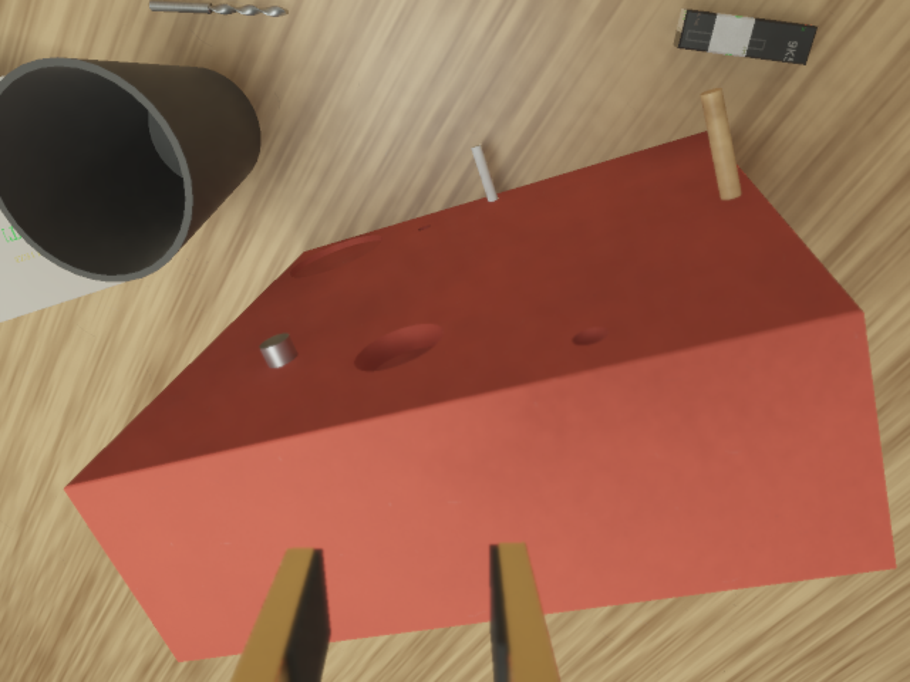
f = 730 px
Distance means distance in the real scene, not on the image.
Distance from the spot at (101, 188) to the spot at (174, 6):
9.3cm
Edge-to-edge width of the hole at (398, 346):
2.9cm
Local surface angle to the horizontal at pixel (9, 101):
82 degrees
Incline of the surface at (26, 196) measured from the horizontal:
82 degrees
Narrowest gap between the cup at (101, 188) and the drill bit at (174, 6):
2.4cm
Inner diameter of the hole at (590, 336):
0.9cm
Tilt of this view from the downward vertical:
28 degrees
